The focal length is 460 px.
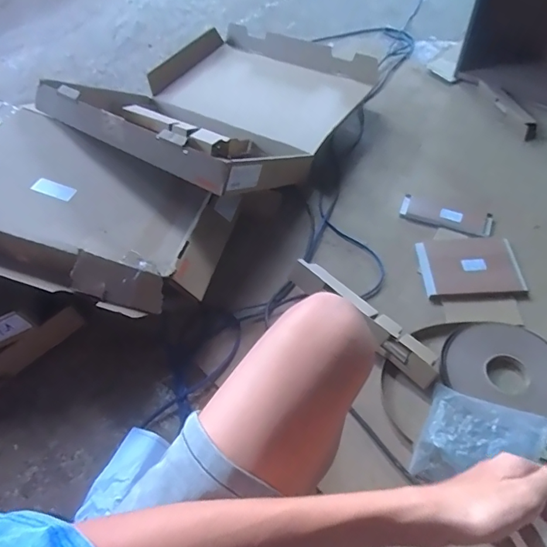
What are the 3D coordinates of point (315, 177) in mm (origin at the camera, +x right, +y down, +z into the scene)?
(113, -260, 1228)

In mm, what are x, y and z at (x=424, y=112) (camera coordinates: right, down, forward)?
(463, -492, 1394)

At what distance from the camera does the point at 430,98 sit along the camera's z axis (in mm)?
1426

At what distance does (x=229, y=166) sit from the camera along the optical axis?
887mm

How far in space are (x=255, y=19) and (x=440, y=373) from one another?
154.9cm

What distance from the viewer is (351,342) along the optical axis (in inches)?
15.09

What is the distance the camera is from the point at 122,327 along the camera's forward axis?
38.56 inches

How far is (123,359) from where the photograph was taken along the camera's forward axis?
37.80 inches

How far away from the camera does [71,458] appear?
863 mm

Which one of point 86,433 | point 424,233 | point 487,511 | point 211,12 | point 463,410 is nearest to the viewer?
point 487,511

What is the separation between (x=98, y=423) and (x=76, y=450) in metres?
0.060

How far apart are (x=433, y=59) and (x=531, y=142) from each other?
0.483 m

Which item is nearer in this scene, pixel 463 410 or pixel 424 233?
pixel 463 410

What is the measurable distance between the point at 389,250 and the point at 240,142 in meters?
0.508

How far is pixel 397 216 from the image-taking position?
114.1 centimetres

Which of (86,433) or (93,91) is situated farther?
(93,91)

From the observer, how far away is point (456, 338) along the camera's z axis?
36.19 inches

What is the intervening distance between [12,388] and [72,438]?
0.559ft

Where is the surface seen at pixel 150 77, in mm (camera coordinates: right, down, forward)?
(-386, -619, 1435)

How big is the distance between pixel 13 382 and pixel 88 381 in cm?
14.8

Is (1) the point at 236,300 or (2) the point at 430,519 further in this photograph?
(1) the point at 236,300

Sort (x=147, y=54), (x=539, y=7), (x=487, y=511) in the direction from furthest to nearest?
(x=147, y=54) > (x=539, y=7) > (x=487, y=511)

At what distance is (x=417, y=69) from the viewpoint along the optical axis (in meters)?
1.516
